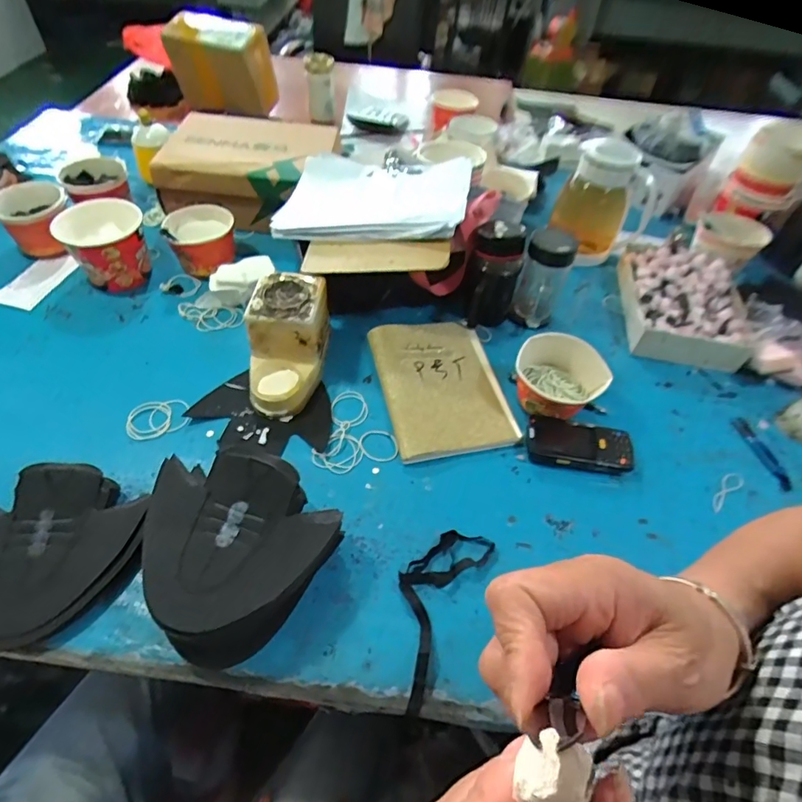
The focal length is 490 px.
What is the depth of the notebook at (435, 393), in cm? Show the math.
Endpoints: (424, 323), (460, 455)
Real size ~ 20.5 cm
Apparent size = sqrt((460 - 424)**2 + (455 - 323)**2) = 137 px
Depth = focal length * real size / apparent size = 490 * 20.5 / 137 = 73.3 cm
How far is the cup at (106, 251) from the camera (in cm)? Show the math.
Endpoints: (52, 235), (144, 236)
Real size ~ 15.7 cm
Apparent size = sqrt((144 - 52)**2 + (236 - 235)**2) = 92 px
Depth = focal length * real size / apparent size = 490 * 15.7 / 92 = 83.6 cm
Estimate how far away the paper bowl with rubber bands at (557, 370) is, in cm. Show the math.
Endpoints: (515, 374), (612, 374)
Real size ~ 13.9 cm
Apparent size = 612 - 515 = 97 px
Depth = focal length * real size / apparent size = 490 * 13.9 / 97 = 70.2 cm
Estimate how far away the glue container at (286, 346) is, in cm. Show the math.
Endpoints: (282, 272), (293, 417)
Real size ~ 21.1 cm
Apparent size = sqrt((293 - 282)**2 + (417 - 272)**2) = 145 px
Depth = focal length * real size / apparent size = 490 * 21.1 / 145 = 71.3 cm
